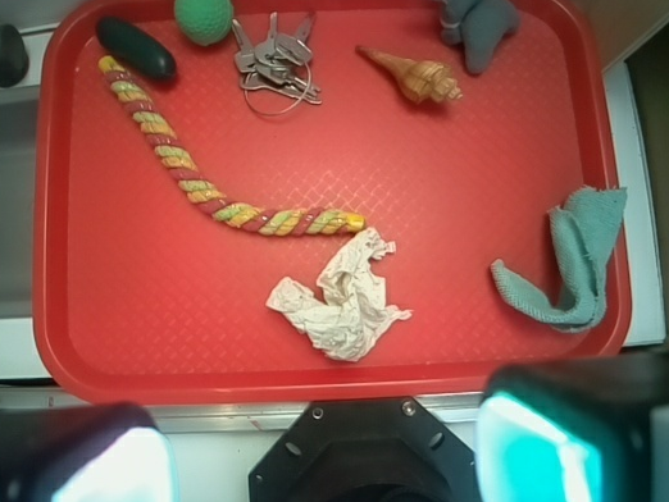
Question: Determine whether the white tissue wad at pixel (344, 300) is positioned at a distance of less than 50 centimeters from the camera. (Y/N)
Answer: Y

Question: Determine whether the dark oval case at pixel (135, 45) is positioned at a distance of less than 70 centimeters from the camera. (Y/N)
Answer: Y

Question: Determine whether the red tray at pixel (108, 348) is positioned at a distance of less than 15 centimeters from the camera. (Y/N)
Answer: N

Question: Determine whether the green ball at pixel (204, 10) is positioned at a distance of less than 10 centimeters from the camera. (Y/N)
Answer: N

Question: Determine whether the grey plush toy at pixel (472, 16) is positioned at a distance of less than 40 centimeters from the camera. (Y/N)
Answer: Y

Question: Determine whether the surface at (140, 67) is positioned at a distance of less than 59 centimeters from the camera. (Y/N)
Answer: Y

